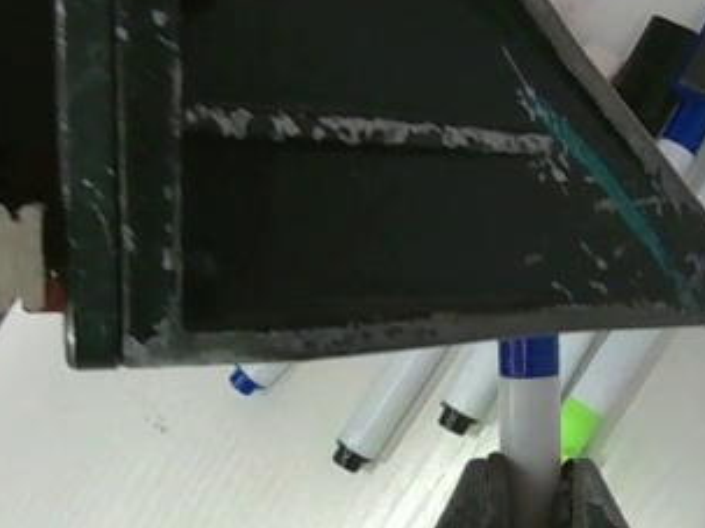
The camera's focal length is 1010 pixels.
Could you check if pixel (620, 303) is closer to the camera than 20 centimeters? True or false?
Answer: true
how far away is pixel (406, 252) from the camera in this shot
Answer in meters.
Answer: 0.121
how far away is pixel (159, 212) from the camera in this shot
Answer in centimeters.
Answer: 10.1
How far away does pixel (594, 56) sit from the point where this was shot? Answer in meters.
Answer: 0.240
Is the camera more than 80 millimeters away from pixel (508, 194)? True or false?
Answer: true
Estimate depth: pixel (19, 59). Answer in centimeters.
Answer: 10.7
